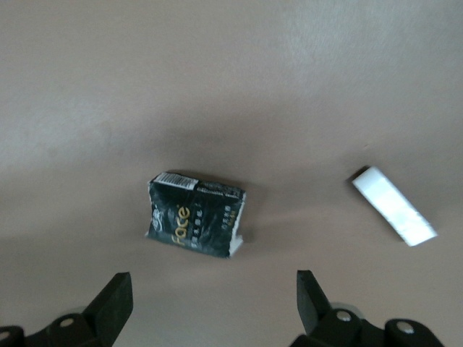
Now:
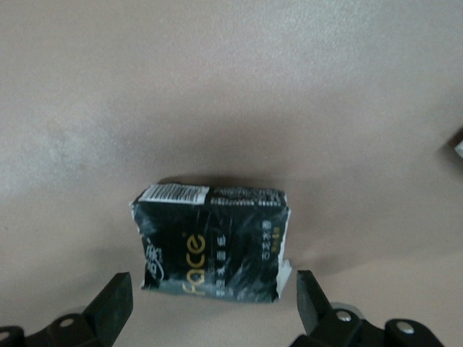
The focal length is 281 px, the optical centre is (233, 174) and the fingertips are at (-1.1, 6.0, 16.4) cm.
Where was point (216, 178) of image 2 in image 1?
[204, 175]
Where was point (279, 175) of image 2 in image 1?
[244, 179]
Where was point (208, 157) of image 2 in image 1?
[201, 161]
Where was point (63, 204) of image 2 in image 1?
[102, 175]
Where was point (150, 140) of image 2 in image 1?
[166, 144]
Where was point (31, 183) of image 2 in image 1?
[84, 158]
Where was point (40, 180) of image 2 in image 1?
[90, 157]
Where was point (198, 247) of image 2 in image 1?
[185, 214]
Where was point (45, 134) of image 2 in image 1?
[100, 128]
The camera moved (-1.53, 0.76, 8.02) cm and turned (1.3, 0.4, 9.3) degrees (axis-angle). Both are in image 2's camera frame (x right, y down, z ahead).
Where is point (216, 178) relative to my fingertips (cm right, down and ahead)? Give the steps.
Match in image 1: (204, 175)
Lens distortion: small
With the camera's turn undone = (204, 175) rotated by (-1.3, -0.4, -9.3) degrees = (203, 186)
Disparity in x = 203 - 216 = -13 px
Pixels from centre = 203 - 233 = -30 px
Depth = (focal length × move right - pixels from centre × move ahead) / disparity = (281 × (-1.53) - (-30) × 8.02) / (-13) = (-429.93 - (-240.6)) / (-13) = -189.33 / (-13) = 14.6 cm
Right of the camera = (x - centre x) × depth / focal length = (216 - 233) × 14.6 / 281 = -0.9 cm
Down from the camera = (y - centre y) × depth / focal length = (178 - 174) × 14.6 / 281 = 0.2 cm
Offset = (right, down, depth) - fingertips = (-0.9, 0.2, 14.6) - (-1.1, 6.0, 16.4) = (0.2, -5.8, -1.8) cm
Between the fingers? no
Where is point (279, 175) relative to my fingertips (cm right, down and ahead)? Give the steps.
Match in image 1: (244, 179)
Lens distortion: small
With the camera's turn undone = (244, 179) rotated by (-1.3, -0.4, -9.3) degrees = (243, 184)
Disparity in x = 243 - 279 = -36 px
Pixels from centre = 243 - 233 = 10 px
Depth = (focal length × move right - pixels from centre × move ahead) / disparity = (281 × (-1.53) - 10 × 8.02) / (-36) = (-429.93 - 80.2) / (-36) = -510.13 / (-36) = 14.2 cm
Right of the camera = (x - centre x) × depth / focal length = (279 - 233) × 14.2 / 281 = 2.3 cm
Down from the camera = (y - centre y) × depth / focal length = (175 - 174) × 14.2 / 281 = 0.1 cm
Offset = (right, down, depth) - fingertips = (2.3, 0.1, 14.2) - (-1.1, 6.0, 16.4) = (3.4, -5.9, -2.2) cm
Between the fingers? no
